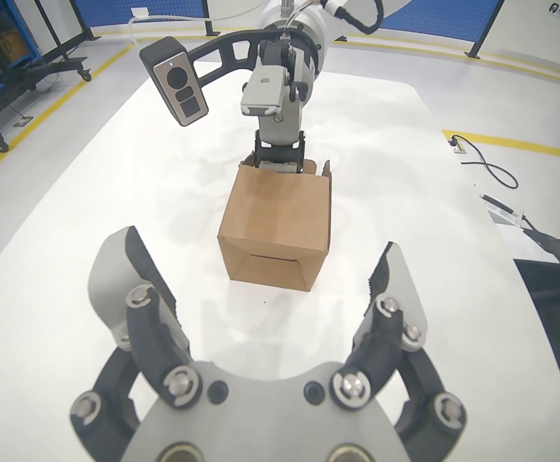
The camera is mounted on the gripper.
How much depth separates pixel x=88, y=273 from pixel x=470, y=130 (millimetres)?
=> 1291
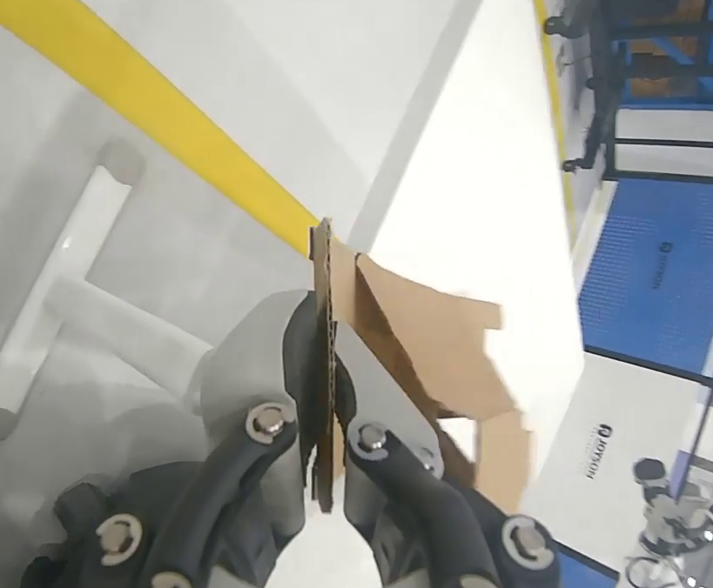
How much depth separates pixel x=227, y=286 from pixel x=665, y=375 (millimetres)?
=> 2140
